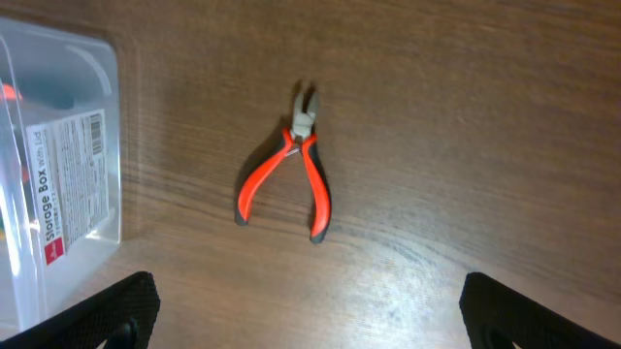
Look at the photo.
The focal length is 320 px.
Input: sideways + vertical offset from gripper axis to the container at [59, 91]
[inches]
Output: 7.1 inches to the left, then 1.2 inches up
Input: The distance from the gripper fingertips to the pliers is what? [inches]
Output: 5.3 inches
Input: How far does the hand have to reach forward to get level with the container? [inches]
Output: 6.2 inches
